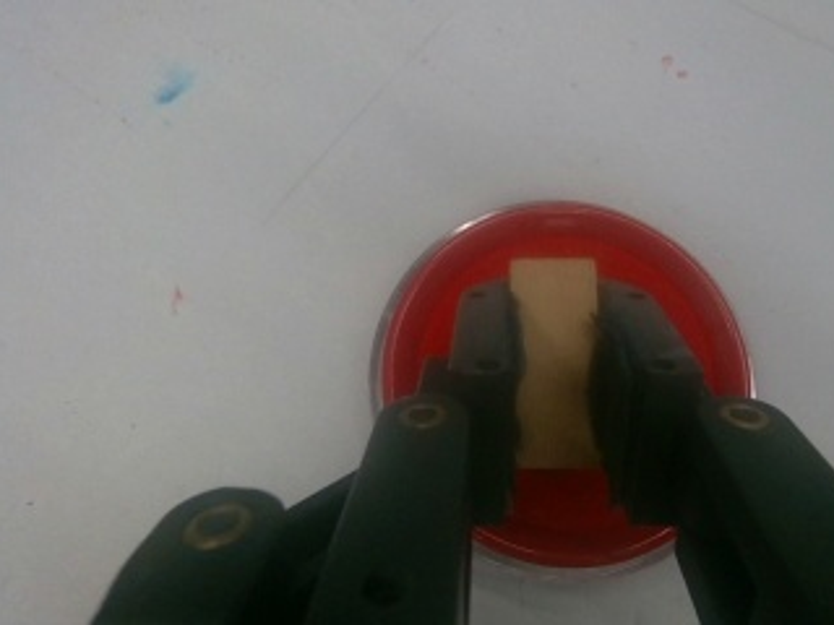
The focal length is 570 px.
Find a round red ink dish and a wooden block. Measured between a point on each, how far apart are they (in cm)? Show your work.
Round red ink dish: at (564, 532), depth ≈ 10.6 cm
Wooden block: at (553, 282), depth ≈ 9.6 cm
Difference across the image ≈ 4.6 cm
Depth difference = 10.6 − 9.6 = 1.0 cm
Straight-line distance = √(difference across the image² + depth difference²) = √(4.6² + 1.0²) = 4.7 cm
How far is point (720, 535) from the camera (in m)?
0.064
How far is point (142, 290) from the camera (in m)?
0.132
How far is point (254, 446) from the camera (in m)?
0.122
